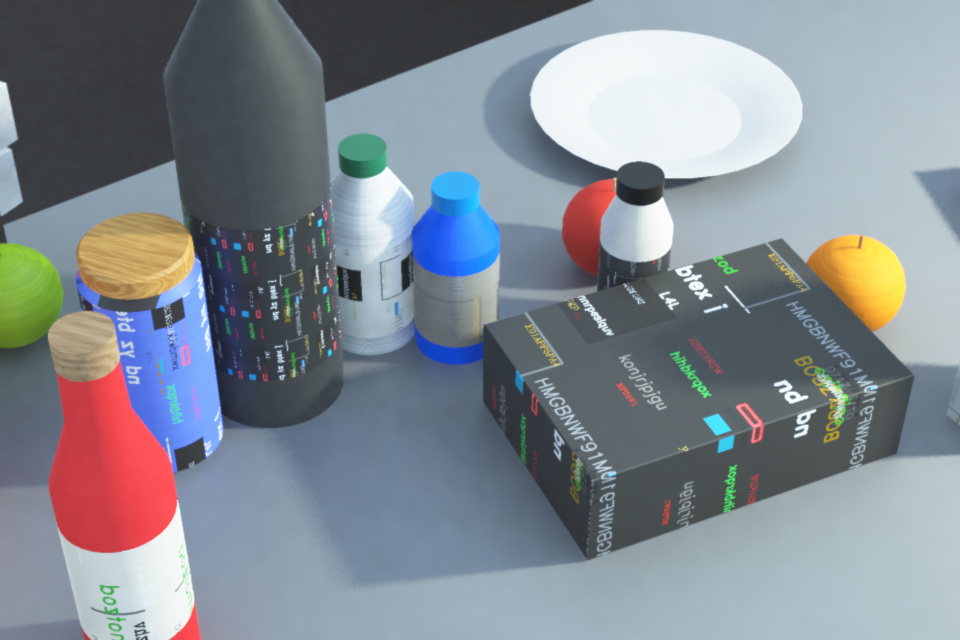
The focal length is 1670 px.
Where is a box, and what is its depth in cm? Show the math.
Position in the image: (691, 394)
Opposite edges: (515, 449), (867, 327)
Apparent span = sqrt((867 - 515)^2 + (449 - 327)^2) = 373 px
Real span ≈ 22.7 cm
Distance from the camera = focal length * real span / apparent span = 1670 * 22.7 / 373 = 101.6 cm
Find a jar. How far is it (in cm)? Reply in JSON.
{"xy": [156, 327], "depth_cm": 93.2}
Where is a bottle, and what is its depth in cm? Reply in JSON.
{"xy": [372, 248], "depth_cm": 104.0}
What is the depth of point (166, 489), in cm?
81.3
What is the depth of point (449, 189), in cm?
102.7
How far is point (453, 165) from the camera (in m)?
1.262
